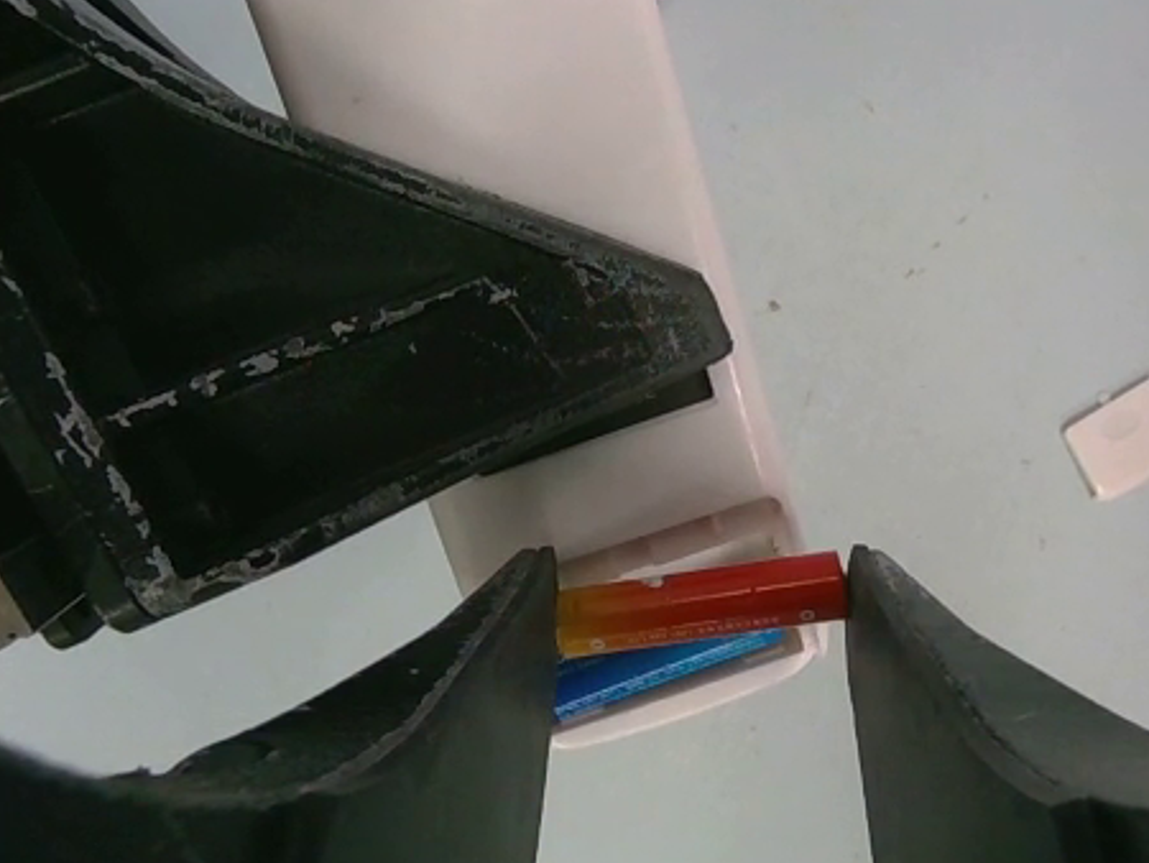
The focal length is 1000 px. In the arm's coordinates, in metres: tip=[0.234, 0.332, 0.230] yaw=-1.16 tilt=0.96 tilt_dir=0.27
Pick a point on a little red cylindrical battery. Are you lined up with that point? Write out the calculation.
Little red cylindrical battery: pixel (787, 593)
Spot straight below the gripper: (703, 573)
Error right in the picture: about 0.010 m
Error up in the picture: about -0.002 m
Picture right, in the arm's axes = (cos(yaw), sin(yaw)) = (cos(-1.16), sin(-1.16)) = (0.399, -0.917)
Picture up, in the arm's axes = (-sin(yaw), cos(yaw)) = (0.917, 0.399)
Move = error right * picture right + error up * picture up = 0.010 * (0.399, -0.917) + (-0.002) * (0.917, 0.399) = (0.002, -0.010) m
New position = tip + move = (0.234, 0.332) + (0.002, -0.010) = (0.236, 0.322) m
Length of the move = sqrt(0.002^2 + (-0.010)^2) = 0.010 m
Lined up (within 0.02 m)? 0.010 < 0.02, so yes
